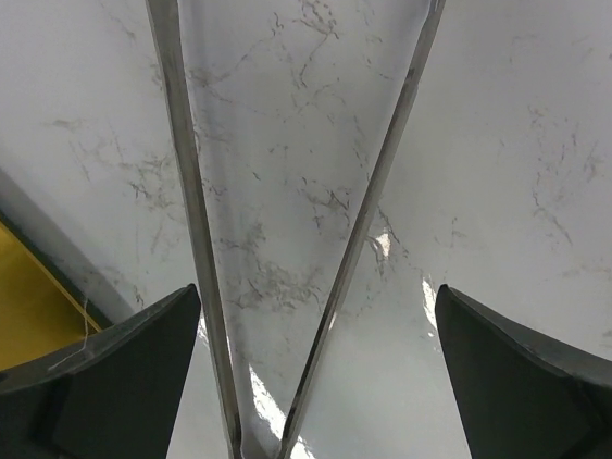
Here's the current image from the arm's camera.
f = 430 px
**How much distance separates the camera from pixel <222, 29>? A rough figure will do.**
~19 cm

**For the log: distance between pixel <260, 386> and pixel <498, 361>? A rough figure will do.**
~13 cm

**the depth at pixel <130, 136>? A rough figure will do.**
~19 cm

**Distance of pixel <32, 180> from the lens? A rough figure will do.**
~20 cm

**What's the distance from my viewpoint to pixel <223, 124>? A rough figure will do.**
~19 cm

